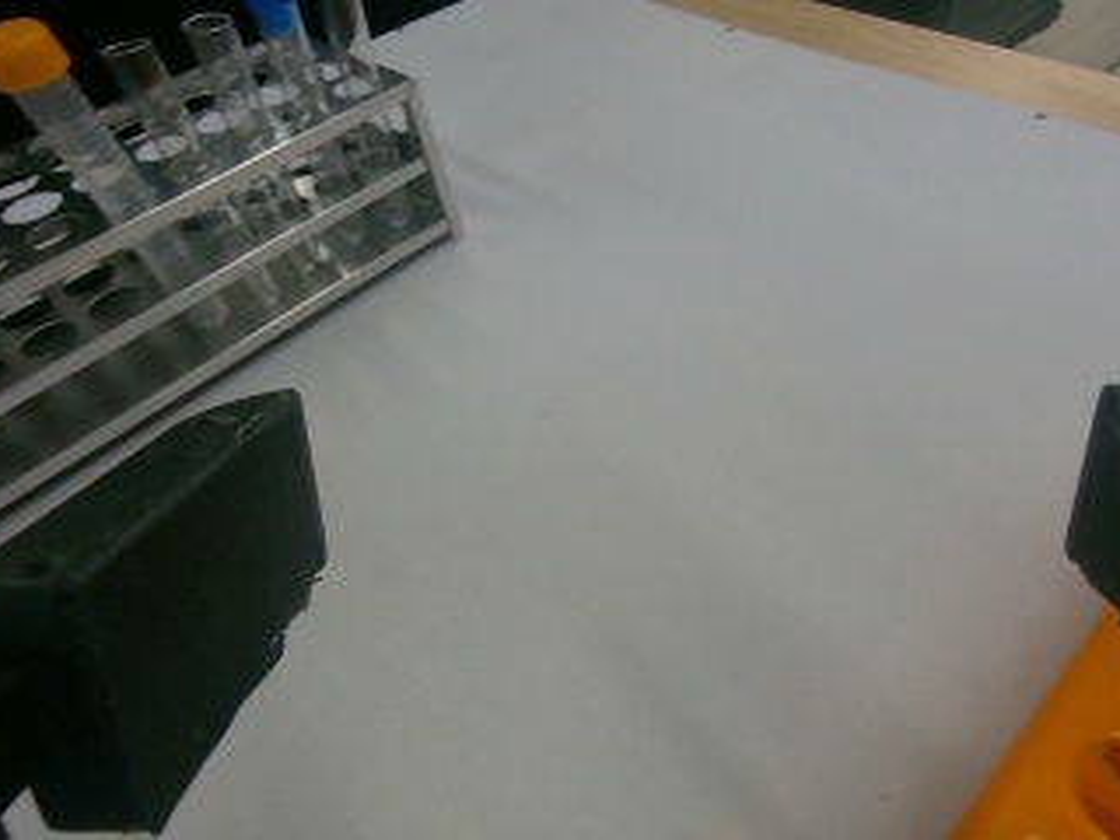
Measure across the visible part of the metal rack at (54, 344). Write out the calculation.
Real size ≈ 10.3 cm
Opposite edges: (47, 147), (192, 387)
Size in pixels = √((192 − 47)² + (387 − 147)²) = 280 px
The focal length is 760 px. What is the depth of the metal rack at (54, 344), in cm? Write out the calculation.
Distance from the camera = focal length × real size / size in pixels = 760 × 10.3 / 280 = 28.0 cm
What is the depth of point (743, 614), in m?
0.210
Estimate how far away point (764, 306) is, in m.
0.294
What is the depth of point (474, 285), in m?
0.322
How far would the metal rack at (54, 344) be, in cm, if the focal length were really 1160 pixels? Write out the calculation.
Distance from the camera = focal length × real size / size in pixels = 1160 × 10.3 / 280 = 42.7 cm
